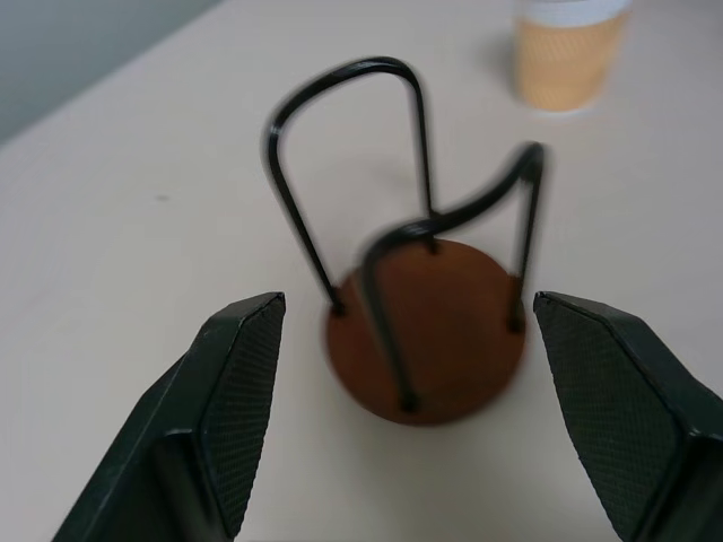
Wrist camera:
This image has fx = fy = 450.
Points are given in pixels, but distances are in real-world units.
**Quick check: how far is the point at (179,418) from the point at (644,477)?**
Roughly 6.8 cm.

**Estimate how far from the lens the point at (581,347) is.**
Roughly 8.4 cm.

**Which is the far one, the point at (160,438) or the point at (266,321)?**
The point at (266,321).

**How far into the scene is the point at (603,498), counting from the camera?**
Roughly 7.5 cm.

